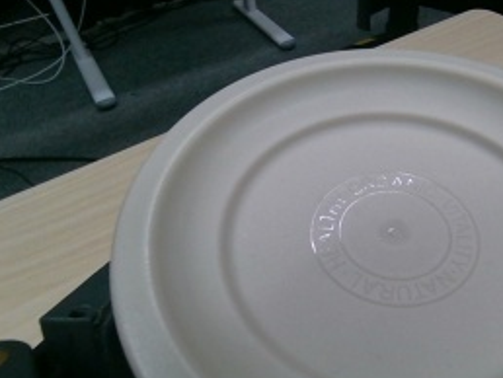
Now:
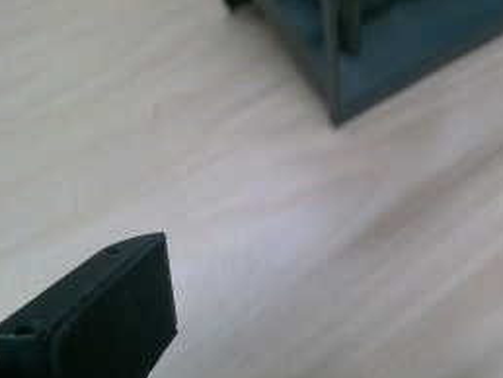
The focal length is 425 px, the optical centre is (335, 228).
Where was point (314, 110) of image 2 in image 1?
out of view
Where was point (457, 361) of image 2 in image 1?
out of view
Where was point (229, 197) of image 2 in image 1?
out of view
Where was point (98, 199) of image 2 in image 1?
out of view
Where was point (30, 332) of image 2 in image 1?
on the gripper
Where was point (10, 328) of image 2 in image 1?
on the gripper
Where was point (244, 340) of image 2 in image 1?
out of view
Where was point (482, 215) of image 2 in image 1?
out of view
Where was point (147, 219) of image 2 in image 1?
out of view
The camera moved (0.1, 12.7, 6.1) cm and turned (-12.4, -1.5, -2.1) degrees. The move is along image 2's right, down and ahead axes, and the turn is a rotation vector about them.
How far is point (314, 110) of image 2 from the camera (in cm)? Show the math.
In image 1: out of view, so can't triangulate
Depth ~ 18.1 cm
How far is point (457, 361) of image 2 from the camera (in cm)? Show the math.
In image 1: out of view, so can't triangulate
Depth ~ 13.4 cm
